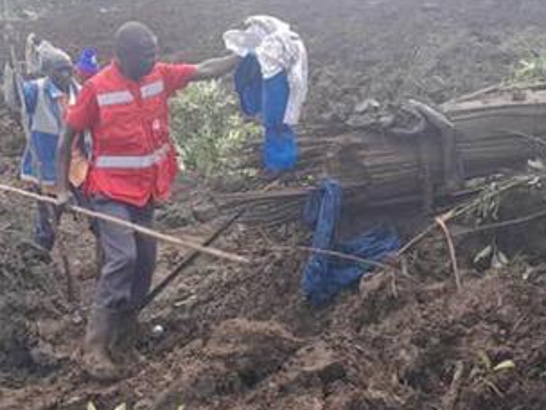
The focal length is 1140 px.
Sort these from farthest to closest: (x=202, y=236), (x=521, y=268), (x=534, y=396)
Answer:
(x=202, y=236) > (x=521, y=268) > (x=534, y=396)

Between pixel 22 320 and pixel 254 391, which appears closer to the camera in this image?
pixel 254 391

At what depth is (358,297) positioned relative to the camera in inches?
252

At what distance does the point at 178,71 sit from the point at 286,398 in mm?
2234

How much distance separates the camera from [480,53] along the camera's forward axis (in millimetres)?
15680

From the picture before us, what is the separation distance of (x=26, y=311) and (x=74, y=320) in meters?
0.31

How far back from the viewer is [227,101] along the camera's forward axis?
37.9 ft

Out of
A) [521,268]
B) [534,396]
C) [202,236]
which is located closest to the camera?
[534,396]

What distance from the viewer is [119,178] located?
6.43 m

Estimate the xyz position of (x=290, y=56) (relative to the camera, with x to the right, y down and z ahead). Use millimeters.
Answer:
(98, -864, 6695)

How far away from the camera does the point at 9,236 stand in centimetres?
791

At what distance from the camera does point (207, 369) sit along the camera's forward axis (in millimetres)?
5520

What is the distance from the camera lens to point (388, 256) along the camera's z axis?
6546 millimetres

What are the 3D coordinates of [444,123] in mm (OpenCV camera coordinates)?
(964, -459, 6492)

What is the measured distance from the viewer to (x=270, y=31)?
6.79 m

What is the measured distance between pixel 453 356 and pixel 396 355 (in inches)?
11.1

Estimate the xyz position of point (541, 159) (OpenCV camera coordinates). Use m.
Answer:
(1.53, -0.26, 6.61)

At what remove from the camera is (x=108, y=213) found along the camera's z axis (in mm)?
6404

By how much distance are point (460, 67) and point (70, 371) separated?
9494 millimetres

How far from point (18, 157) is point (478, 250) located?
7466 millimetres

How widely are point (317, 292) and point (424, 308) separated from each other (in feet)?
2.79

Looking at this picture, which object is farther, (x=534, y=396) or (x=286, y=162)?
(x=286, y=162)

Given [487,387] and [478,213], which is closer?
[487,387]
